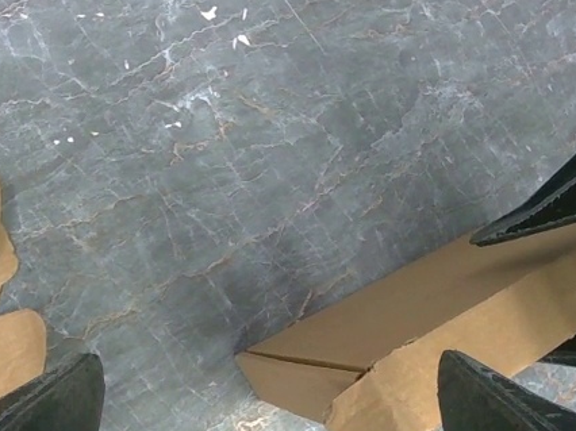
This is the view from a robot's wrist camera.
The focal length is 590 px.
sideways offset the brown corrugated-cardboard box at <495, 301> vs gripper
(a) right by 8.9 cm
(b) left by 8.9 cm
a

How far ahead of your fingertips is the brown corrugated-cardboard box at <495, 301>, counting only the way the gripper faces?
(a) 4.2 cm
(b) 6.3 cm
b

